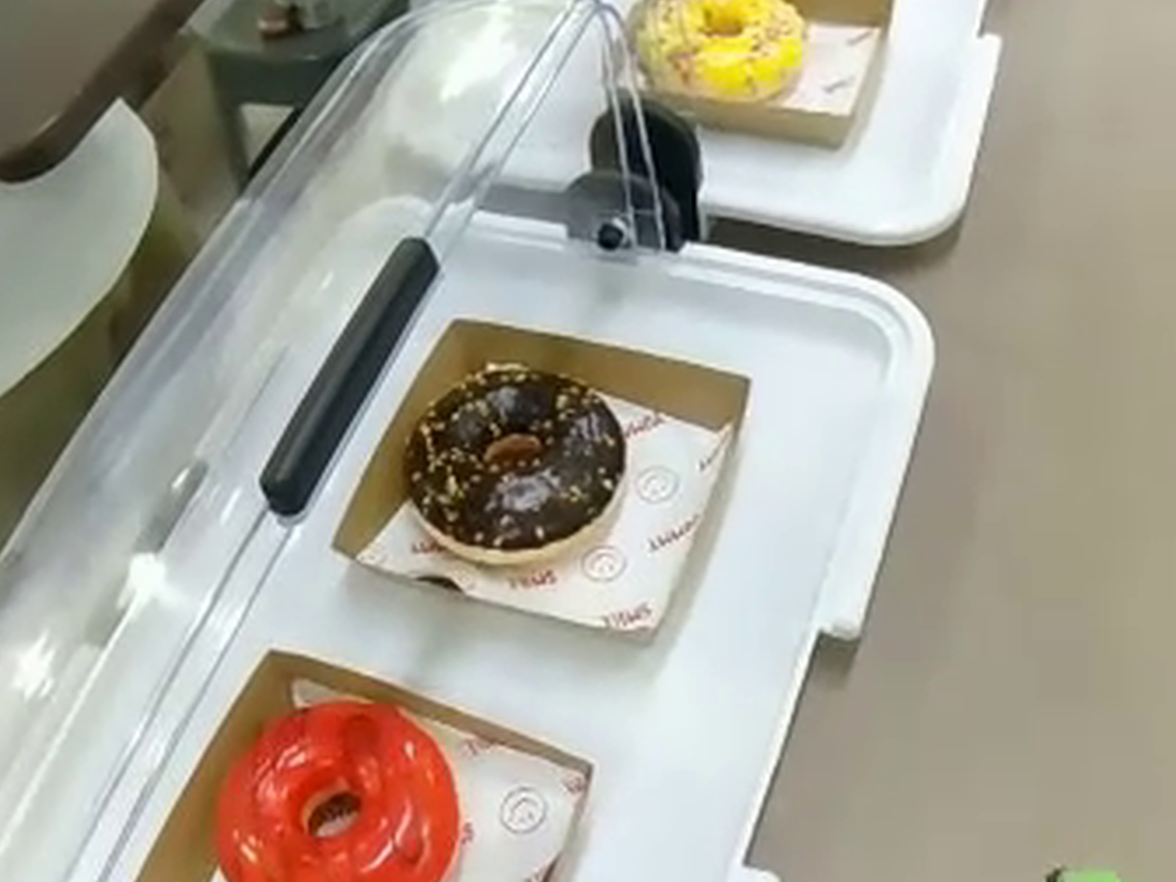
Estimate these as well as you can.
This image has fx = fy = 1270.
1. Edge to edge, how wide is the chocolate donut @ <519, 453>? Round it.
That'd be about 9 centimeters.
